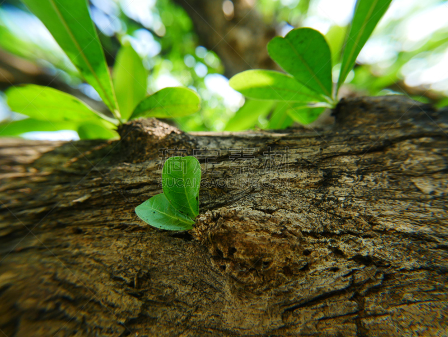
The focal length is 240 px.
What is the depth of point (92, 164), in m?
0.108
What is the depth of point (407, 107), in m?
0.121
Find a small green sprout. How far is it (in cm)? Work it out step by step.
Position in the image: (175, 196)
Edges: (160, 228), (193, 157)
Apparent size = sqrt((193 - 160)**2 + (228 - 157)**2) = 78 px
Real size ~ 3.0 cm
Depth = focal length * real size / apparent size = 240 * 3.0 / 78 = 9.2 cm
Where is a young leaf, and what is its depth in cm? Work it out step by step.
Position in the image: (47, 104)
Edges: (6, 95), (98, 115)
Apparent size = sqrt((98 - 6)**2 + (115 - 95)**2) = 94 px
Real size ~ 4.7 cm
Depth = focal length * real size / apparent size = 240 * 4.7 / 94 = 12.0 cm
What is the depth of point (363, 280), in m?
0.080
